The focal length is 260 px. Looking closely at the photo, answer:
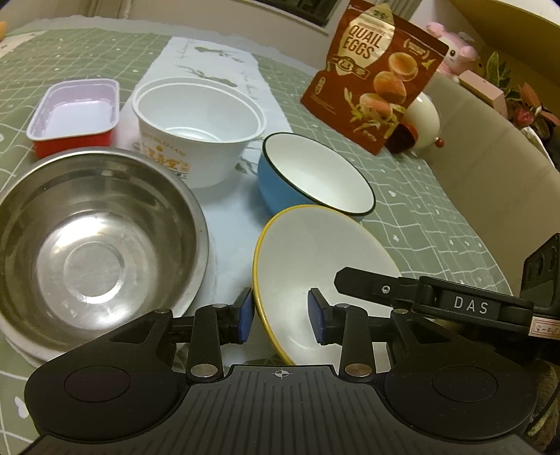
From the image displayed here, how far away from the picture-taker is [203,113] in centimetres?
31.1

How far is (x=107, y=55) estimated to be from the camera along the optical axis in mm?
412

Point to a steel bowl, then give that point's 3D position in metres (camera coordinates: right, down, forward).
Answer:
(94,245), at (-0.150, 0.010, 0.173)

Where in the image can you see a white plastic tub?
(199, 140)

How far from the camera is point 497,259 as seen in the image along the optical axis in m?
0.51

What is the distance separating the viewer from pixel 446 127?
2.301ft

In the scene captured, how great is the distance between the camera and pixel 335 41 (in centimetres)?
52.1

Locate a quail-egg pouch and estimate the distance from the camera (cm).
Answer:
(371, 77), 50.7 cm

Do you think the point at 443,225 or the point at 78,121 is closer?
the point at 78,121

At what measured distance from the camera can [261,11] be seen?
1.46m

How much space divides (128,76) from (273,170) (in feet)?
1.32

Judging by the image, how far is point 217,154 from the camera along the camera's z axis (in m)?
0.23

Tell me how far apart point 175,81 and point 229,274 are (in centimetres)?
24.0

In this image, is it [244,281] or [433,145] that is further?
[433,145]

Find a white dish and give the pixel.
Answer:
(24, 354)

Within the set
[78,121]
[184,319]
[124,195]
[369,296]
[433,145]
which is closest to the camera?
[184,319]

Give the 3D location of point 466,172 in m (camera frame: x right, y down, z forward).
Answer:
(0.555, -0.178, 0.627)

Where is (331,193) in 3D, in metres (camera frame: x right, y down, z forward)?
(0.061, -0.047, 0.307)

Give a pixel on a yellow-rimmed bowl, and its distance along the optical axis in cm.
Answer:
(315, 252), 20.1 cm

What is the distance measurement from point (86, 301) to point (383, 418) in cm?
19.2

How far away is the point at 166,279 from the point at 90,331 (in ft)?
0.23

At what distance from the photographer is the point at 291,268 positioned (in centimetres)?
18.8

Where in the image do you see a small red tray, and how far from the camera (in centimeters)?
[75,115], 25.0 centimeters
